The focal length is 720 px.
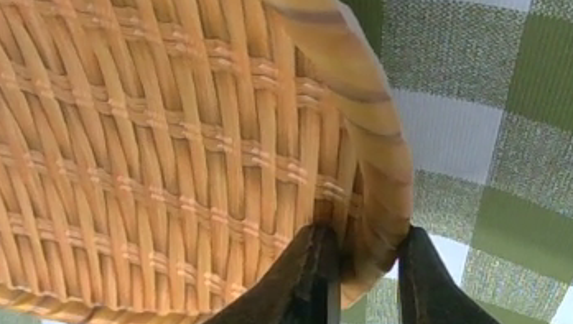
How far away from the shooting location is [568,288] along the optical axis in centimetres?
16.8

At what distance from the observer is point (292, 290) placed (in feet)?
0.339

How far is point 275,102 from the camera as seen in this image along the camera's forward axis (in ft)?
0.428

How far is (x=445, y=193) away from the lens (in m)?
0.162

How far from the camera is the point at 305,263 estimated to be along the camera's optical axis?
0.383 feet

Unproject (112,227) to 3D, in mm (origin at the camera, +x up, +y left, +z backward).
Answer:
(-15, 39, -173)

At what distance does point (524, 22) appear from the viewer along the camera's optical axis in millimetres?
119

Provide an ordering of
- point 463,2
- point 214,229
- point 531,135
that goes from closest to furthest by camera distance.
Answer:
point 463,2 → point 531,135 → point 214,229

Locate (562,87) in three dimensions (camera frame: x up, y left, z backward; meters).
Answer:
(0.014, -0.051, -0.126)

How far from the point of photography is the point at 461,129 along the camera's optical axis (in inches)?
5.68

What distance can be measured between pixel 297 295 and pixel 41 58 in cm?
7.3

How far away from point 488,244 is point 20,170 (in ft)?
0.358

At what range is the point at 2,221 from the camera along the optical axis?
0.181 meters

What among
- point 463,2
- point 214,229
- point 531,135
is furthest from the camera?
point 214,229

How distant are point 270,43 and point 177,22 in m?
0.017

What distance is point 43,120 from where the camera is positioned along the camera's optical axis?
0.154 metres

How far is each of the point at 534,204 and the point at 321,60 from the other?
0.074 metres

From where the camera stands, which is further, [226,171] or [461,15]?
[226,171]

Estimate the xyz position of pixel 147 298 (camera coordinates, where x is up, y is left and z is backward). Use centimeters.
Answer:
(-3.5, 3.4, -18.9)

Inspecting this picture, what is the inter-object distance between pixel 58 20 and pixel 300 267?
0.206ft

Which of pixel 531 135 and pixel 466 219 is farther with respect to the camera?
pixel 466 219
